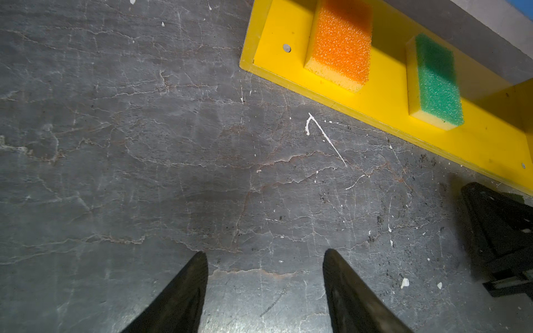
To center the gripper on the orange sponge at (337, 58), go left or right?
Answer:
Right.
what sideways move puts the gripper in line with the bright green sponge at (432, 85)? Roughly is fine. Say it as you would aloud.
Answer:
Two hundred fifteen millimetres to the right.
Camera distance of the yellow bottom board at (485, 144)? Roughly is fine. Say it as you would aloud.
Answer:
Two hundred eighty-three millimetres.
Which way to the yellow bottom board at (485, 144) from the tool tip, left or right?
Answer:
Right.
